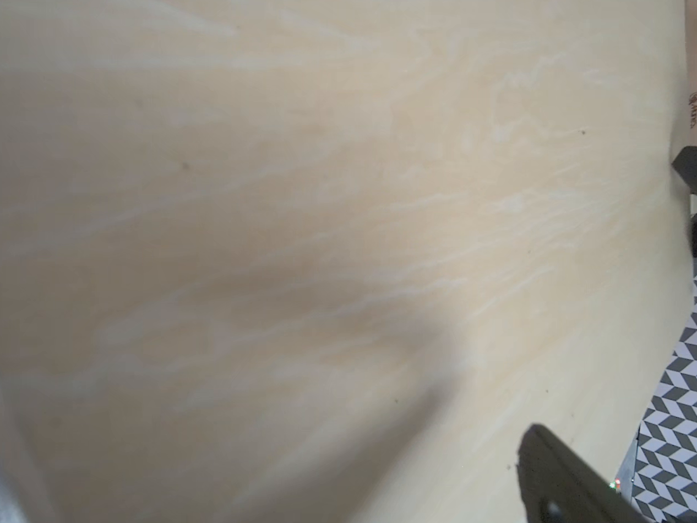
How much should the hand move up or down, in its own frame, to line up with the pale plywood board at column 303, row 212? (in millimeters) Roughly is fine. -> Shift 61 mm up.
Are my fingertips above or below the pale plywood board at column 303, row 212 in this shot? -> The fingertips appear below the pale plywood board at column 303, row 212 in the shot.
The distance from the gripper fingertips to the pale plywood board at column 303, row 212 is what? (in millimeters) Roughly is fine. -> About 62 mm straight-line.
